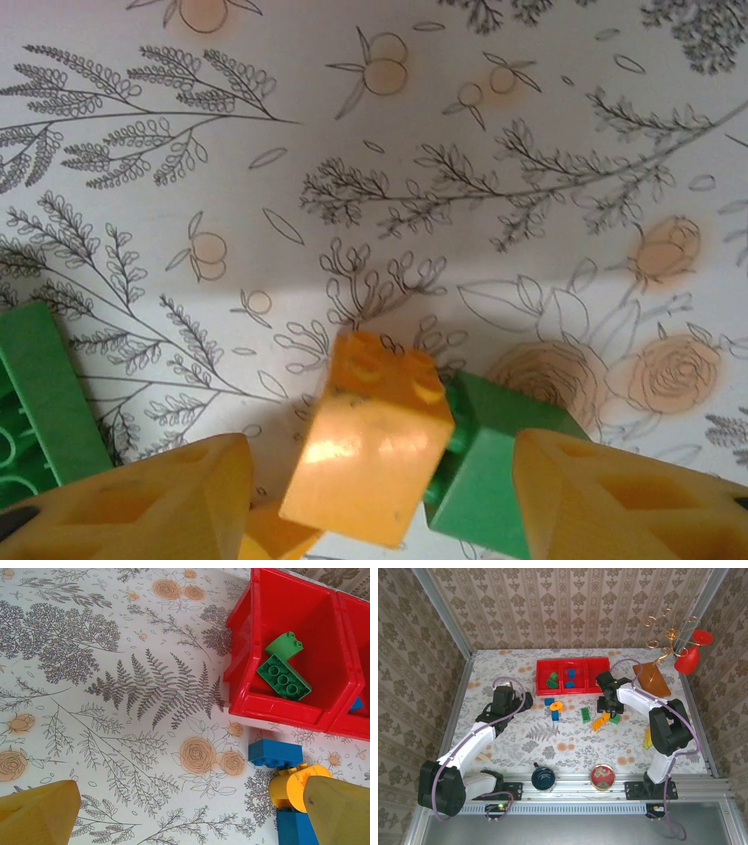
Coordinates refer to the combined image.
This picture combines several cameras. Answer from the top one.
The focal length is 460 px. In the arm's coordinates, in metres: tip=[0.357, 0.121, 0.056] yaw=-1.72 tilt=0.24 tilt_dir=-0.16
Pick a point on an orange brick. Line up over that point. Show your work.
Orange brick: at (368, 448)
Going straight down, the gripper lands at: (381, 424)
Gap right in the picture: about -0.003 m
Gap up in the picture: about -0.007 m
Picture right, in the arm's axes = (cos(yaw), sin(yaw)) = (cos(-1.72), sin(-1.72)) = (-0.149, -0.989)
Picture up, in the arm's axes = (-sin(yaw), cos(yaw)) = (0.989, -0.149)
Move = gap right * picture right + gap up * picture up = -0.003 * (-0.149, -0.989) + (-0.007) * (0.989, -0.149) = (-0.006, 0.004) m
New position = tip + move = (0.357, 0.121) + (-0.006, 0.004) = (0.351, 0.125) m
Distance to move = sqrt((-0.006)^2 + 0.004^2) = 0.007 m
Lined up to begin with (within 0.02 m)? 0.007 < 0.02, so yes
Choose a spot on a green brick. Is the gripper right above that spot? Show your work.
Green brick: at (497, 461)
Going straight down, the gripper lands at: (381, 424)
Gap right in the picture: about 0.028 m
Gap up in the picture: about -0.011 m
Picture right, in the arm's axes = (cos(yaw), sin(yaw)) = (cos(-1.72), sin(-1.72)) = (-0.149, -0.989)
Picture up, in the arm's axes = (-sin(yaw), cos(yaw)) = (0.989, -0.149)
Move = gap right * picture right + gap up * picture up = 0.028 * (-0.149, -0.989) + (-0.011) * (0.989, -0.149) = (-0.015, -0.026) m
New position = tip + move = (0.357, 0.121) + (-0.015, -0.026) = (0.342, 0.095) m
Distance to move = sqrt((-0.015)^2 + (-0.026)^2) = 0.030 m
Lined up (within 0.02 m)? 0.030 >= 0.02, so no
